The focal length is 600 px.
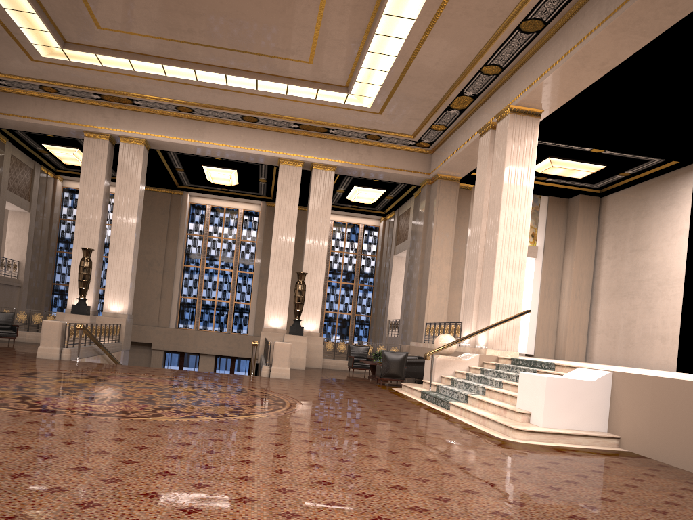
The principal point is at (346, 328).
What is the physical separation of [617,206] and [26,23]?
655 inches

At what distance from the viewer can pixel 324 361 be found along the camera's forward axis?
61.0 feet

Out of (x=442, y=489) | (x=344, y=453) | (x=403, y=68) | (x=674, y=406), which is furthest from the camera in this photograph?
(x=403, y=68)

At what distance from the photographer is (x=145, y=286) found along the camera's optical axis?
79.9ft

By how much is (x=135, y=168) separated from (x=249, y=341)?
29.4 ft

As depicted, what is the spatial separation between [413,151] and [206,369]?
1216 centimetres

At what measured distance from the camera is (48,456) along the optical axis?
14.4 feet

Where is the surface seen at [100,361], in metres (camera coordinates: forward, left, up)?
(15.12, 6.24, -0.85)

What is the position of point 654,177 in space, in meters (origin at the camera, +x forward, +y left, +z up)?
(16.80, -8.67, 4.25)

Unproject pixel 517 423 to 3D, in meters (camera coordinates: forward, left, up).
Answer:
(7.94, -2.27, -1.26)

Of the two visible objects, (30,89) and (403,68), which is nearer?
(403,68)

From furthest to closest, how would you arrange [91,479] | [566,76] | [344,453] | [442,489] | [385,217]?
[385,217] > [566,76] > [344,453] > [442,489] > [91,479]

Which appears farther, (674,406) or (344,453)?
(674,406)

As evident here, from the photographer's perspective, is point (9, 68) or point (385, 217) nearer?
point (9, 68)

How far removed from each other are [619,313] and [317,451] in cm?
1499

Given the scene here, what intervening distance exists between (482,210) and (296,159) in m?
6.97

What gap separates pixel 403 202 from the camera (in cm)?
2269

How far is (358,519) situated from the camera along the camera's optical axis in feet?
11.8

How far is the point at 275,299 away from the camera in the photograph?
18.5 metres

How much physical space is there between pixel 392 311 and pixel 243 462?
63.6 feet

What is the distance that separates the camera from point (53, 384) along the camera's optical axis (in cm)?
850

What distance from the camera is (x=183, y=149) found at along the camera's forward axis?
18.6 meters

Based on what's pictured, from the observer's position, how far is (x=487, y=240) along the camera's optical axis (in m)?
13.4
